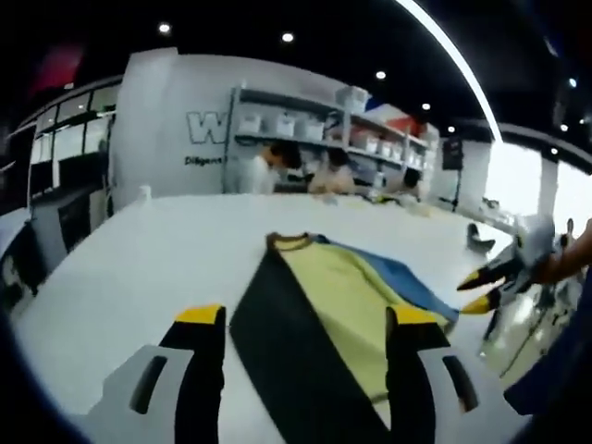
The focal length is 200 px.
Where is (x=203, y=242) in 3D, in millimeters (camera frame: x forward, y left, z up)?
(457, 246, -51)

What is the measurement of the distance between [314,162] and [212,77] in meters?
2.053

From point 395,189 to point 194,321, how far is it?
2743 millimetres

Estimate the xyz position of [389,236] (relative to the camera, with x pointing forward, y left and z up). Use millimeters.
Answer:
(658, -323, -48)

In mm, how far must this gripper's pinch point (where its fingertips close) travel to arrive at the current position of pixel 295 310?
162

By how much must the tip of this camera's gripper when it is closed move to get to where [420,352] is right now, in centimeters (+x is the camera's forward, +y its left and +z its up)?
(-6.7, -5.3, -0.4)

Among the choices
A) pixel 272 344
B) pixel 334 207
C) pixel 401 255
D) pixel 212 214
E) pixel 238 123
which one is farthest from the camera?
pixel 238 123

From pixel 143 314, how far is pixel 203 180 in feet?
8.590

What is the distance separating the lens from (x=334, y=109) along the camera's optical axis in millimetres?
2464

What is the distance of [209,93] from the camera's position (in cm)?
206.4

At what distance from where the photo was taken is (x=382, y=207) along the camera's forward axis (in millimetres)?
1201

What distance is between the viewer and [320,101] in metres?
2.238

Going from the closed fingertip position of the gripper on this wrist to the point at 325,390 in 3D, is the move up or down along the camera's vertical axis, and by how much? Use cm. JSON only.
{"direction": "down", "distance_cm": 12.2}

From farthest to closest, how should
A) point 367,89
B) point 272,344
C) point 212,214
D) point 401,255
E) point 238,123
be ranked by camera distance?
point 367,89, point 238,123, point 212,214, point 401,255, point 272,344

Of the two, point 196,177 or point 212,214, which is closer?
point 212,214

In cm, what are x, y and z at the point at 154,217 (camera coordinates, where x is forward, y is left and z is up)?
(58.4, 54.6, 1.9)

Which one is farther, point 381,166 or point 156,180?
point 381,166

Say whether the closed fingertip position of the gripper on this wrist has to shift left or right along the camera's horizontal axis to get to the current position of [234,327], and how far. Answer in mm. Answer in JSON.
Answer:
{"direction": "left", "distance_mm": 85}

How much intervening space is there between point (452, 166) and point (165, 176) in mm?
3501

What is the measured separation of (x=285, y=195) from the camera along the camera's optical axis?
122.0 cm

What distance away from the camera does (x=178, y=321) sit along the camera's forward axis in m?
0.076

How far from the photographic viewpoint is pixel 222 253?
16.52 inches

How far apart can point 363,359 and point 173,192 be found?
9.230ft

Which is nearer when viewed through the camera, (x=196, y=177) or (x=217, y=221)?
(x=217, y=221)

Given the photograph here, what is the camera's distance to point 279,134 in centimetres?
218.3

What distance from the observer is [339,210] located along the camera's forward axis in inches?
38.68

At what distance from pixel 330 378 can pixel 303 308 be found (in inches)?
4.82
